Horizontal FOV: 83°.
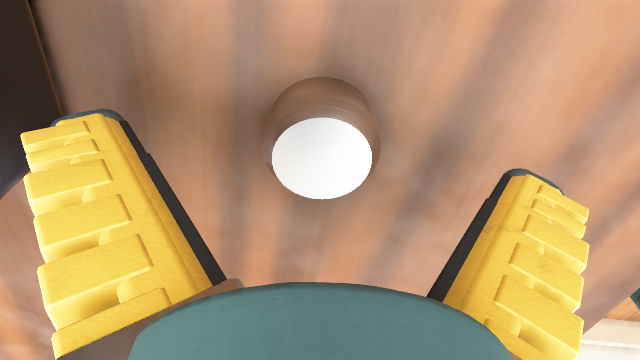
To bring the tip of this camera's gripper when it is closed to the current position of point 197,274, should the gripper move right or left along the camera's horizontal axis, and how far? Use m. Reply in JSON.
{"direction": "left", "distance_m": 0.021}

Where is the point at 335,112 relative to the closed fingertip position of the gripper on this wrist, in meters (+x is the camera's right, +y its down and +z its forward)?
(0.006, -0.022, 0.002)

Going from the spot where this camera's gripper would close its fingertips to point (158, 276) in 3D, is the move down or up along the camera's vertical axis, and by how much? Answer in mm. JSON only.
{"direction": "down", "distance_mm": 17}

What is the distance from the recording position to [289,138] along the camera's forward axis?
0.409 feet

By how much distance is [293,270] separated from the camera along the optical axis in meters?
0.208

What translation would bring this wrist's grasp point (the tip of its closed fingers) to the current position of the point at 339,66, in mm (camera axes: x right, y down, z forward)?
(8, -42, 15)

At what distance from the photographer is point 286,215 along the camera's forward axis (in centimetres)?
18.1

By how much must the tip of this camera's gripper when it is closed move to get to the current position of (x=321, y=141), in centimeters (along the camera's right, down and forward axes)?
(0.1, -1.3, 0.7)

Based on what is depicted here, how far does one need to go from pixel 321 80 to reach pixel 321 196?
44 mm

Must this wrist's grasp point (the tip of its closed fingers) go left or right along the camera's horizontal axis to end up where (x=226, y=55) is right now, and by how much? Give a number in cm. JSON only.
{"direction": "left", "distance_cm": 3.3}

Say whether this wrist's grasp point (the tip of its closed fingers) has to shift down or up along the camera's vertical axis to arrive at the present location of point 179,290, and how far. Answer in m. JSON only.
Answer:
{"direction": "down", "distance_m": 0.019}

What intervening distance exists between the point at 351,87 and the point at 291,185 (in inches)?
1.70

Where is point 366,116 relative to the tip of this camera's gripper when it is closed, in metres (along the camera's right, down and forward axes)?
(0.017, -0.022, 0.007)

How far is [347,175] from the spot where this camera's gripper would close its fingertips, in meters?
0.020

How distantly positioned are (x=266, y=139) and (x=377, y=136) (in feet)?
0.131

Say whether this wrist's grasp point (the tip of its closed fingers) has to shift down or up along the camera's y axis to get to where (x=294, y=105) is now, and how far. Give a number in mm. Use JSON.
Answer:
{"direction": "up", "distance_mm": 25}

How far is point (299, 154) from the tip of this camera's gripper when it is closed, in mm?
15

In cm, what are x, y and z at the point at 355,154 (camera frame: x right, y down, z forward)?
(1.3, -0.9, 12.9)

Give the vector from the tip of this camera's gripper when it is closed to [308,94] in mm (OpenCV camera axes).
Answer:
(-3, -29, 7)

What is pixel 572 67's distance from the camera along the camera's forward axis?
5.27 inches
